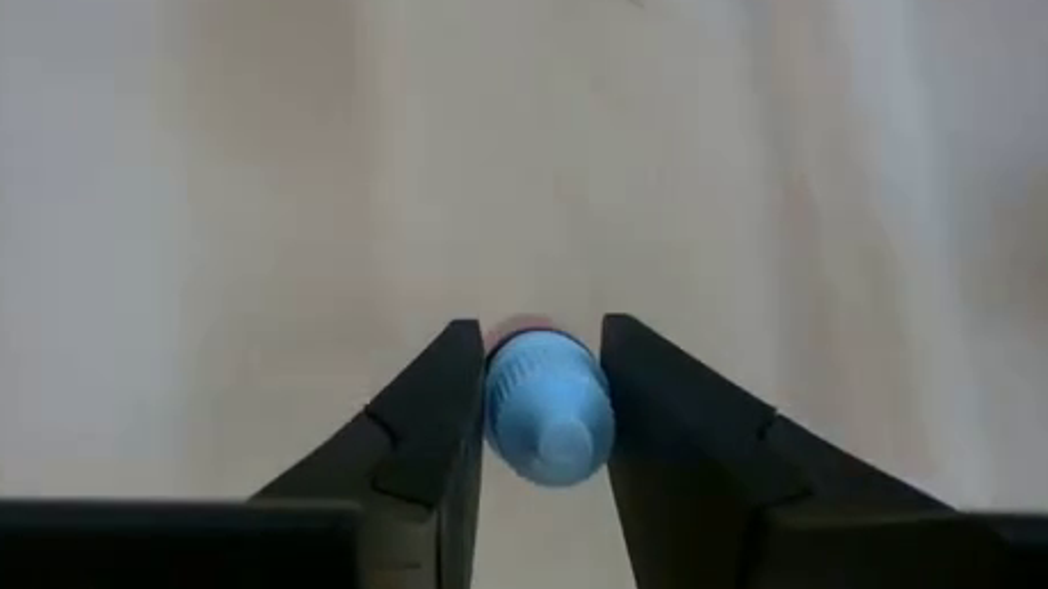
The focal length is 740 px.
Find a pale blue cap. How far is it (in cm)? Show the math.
Pixel: (546, 393)
Opposite edges: (549, 332), (549, 485)
Apparent size = 485 - 332 = 153 px
True size ~ 1.9 cm
Distance from the camera = focal length * true size / apparent size = 740 * 1.9 / 153 = 9.2 cm
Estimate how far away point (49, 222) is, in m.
0.169
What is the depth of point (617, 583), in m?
0.169
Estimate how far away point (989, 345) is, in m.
0.183
